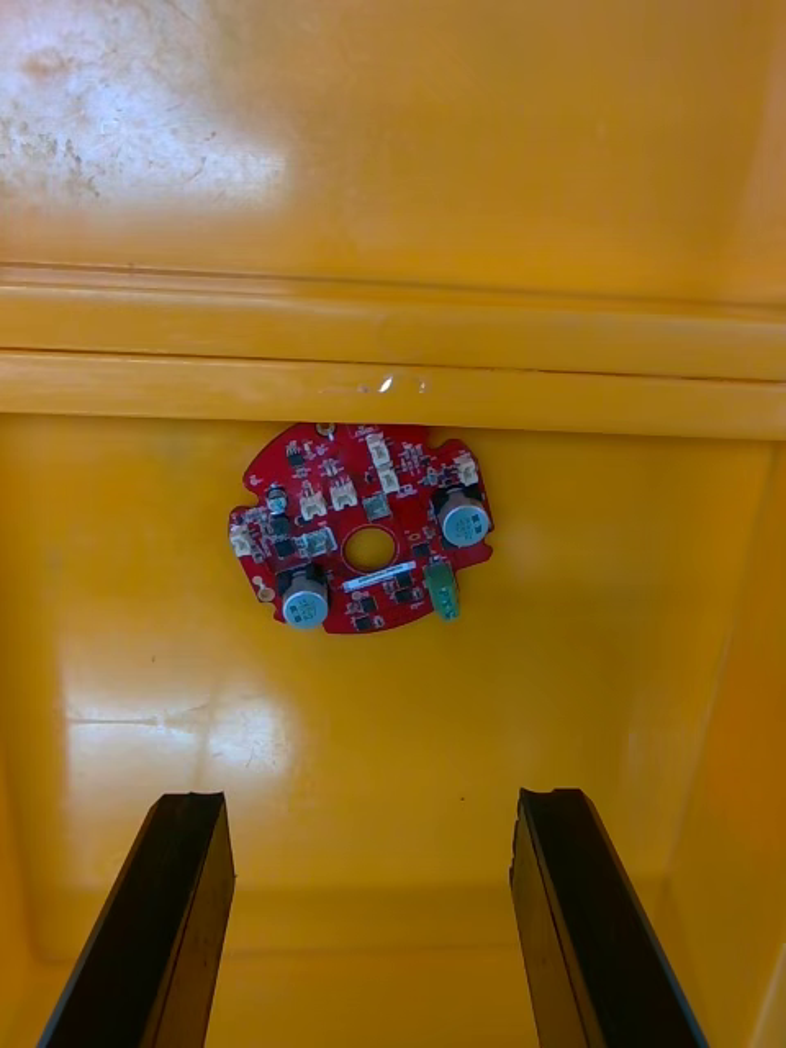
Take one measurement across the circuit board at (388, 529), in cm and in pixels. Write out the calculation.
Actual span ≈ 8.8 cm
Endpoints: (229, 525), (485, 532)
Apparent span = √((485 − 229)² + (532 − 525)²) = 256 px
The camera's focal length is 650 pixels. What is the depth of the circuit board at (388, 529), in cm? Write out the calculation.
Distance = focal length × actual span ÷ apparent span = 650 × 8.8 ÷ 256 = 22.3 cm
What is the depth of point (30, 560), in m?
0.24
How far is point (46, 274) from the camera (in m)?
0.21
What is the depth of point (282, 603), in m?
0.23
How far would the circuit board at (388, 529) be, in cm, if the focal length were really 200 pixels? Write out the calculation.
Distance = focal length × actual span ÷ apparent span = 200 × 8.8 ÷ 256 = 6.9 cm
